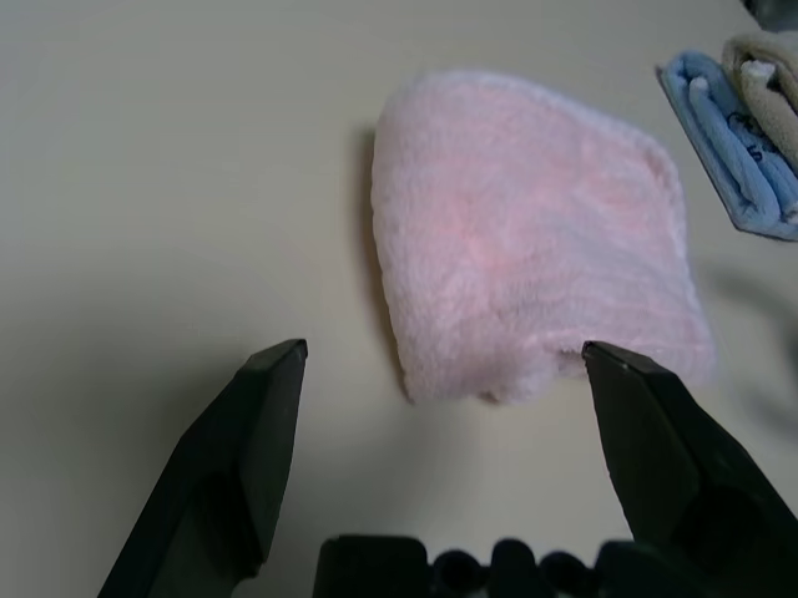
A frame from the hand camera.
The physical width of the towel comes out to 117 mm.
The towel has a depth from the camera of 176 mm.
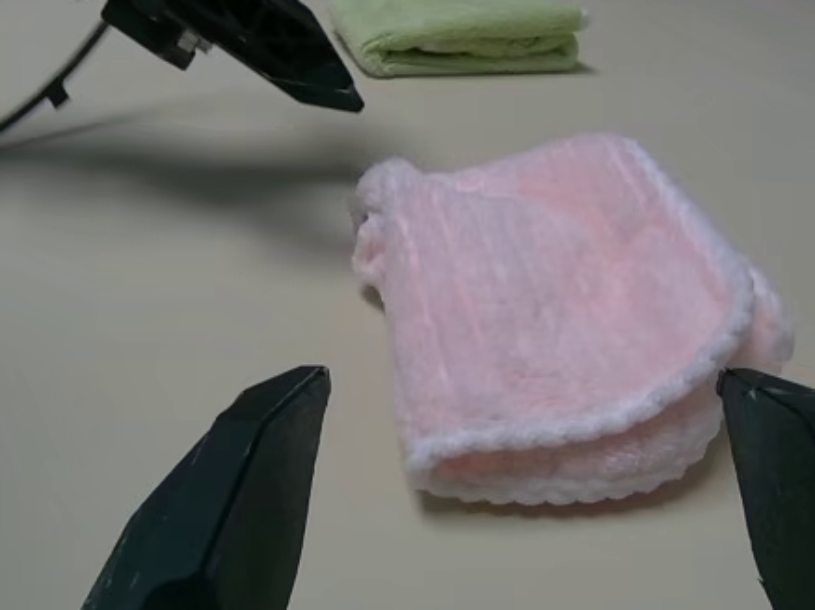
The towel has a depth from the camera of 246 mm.
